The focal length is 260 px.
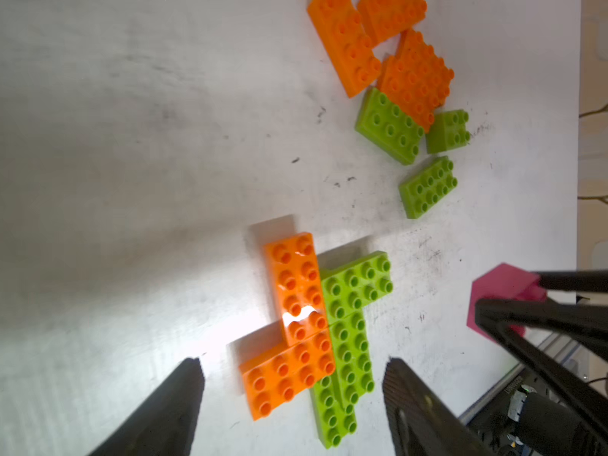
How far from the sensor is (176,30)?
0.445 feet

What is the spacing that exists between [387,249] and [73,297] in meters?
0.215

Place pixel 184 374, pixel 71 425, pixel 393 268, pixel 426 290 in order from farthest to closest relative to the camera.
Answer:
pixel 426 290, pixel 393 268, pixel 71 425, pixel 184 374

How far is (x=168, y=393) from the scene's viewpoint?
2.85 inches

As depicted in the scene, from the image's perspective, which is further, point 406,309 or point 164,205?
point 406,309

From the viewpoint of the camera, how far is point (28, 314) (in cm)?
11.3

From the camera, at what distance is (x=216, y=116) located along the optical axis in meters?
0.148

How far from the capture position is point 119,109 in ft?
0.411

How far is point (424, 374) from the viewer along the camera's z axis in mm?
265

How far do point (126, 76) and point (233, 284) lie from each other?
12.0 cm

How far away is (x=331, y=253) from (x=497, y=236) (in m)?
0.245

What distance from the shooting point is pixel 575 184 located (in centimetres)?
42.9

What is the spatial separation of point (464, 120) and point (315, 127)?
14.6cm

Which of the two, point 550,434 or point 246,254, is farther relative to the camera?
point 550,434

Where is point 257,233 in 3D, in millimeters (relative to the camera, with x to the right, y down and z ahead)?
(-31, 3, 166)

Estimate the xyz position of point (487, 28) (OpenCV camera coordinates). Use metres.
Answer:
(0.196, -0.201, 0.281)

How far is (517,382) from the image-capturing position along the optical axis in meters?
0.358

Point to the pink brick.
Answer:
(499, 287)
